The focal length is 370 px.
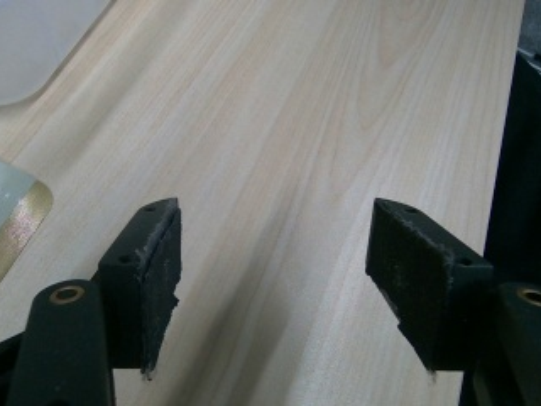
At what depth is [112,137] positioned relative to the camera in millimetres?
144

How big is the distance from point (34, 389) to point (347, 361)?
0.112 m

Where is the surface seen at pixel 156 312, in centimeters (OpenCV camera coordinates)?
(-2.4, 2.3, 7.6)

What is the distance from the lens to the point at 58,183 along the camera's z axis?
0.434ft

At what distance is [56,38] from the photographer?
0.426 feet

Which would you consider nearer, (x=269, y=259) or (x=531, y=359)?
(x=531, y=359)

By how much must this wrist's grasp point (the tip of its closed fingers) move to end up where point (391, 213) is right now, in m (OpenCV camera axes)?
(0.028, -0.005, -0.021)

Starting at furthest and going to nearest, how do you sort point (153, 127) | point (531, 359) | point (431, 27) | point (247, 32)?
point (431, 27) → point (247, 32) → point (153, 127) → point (531, 359)

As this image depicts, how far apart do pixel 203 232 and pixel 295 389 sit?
0.210ft

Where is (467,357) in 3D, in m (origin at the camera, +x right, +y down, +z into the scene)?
(0.039, 0.031, 0.076)

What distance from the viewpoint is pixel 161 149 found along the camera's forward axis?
147 millimetres

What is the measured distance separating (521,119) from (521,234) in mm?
95

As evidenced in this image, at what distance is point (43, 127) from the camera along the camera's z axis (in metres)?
0.139

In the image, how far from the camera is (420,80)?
19.5cm

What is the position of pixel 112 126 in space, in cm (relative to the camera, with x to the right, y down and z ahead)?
(-6.5, -3.2, 14.6)

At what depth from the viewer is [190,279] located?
0.131 m

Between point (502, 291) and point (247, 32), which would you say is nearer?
point (502, 291)

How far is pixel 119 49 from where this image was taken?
16.0 cm

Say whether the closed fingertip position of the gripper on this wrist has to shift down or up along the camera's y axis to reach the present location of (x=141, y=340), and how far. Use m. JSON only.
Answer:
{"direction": "down", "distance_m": 0.019}

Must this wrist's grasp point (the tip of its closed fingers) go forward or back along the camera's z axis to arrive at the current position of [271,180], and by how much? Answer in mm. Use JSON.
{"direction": "forward", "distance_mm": 40}

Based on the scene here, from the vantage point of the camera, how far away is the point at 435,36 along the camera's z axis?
210mm

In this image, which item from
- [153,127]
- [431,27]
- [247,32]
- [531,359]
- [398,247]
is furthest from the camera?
[431,27]

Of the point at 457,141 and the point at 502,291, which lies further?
the point at 457,141

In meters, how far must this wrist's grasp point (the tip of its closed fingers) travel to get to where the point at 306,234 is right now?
0.038

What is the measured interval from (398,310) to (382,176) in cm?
8.9

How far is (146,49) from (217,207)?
82mm

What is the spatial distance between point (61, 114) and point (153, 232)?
0.096 meters
